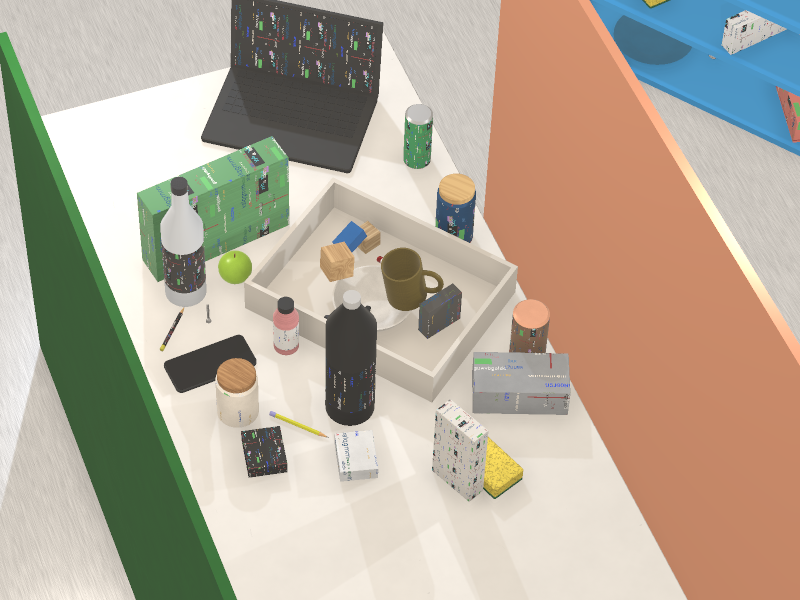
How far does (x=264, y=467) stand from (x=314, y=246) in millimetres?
524

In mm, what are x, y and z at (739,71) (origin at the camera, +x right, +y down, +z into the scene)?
(809, -545, 5977)

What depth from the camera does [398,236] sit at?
4.699 m

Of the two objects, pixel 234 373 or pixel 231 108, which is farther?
pixel 231 108

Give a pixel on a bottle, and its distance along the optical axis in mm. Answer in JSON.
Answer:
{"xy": [183, 249], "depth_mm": 4464}

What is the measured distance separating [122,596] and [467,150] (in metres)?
1.415

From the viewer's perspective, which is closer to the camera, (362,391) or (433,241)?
(362,391)

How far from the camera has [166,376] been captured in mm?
4493

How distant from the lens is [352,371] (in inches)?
169.71

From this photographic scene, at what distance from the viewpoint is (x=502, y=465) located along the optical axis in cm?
435.4

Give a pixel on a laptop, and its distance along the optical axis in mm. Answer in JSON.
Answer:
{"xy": [298, 82], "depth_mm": 4934}

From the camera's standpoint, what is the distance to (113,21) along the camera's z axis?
605.0cm

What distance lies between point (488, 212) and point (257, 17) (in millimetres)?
977

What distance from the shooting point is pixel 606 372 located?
16.911ft

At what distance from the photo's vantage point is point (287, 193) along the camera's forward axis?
4.647 metres

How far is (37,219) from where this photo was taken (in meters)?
4.859

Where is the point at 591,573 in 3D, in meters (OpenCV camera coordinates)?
(0.325, 0.464, 4.257)

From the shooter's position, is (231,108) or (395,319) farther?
(231,108)

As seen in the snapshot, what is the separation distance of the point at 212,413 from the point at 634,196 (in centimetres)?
91.0
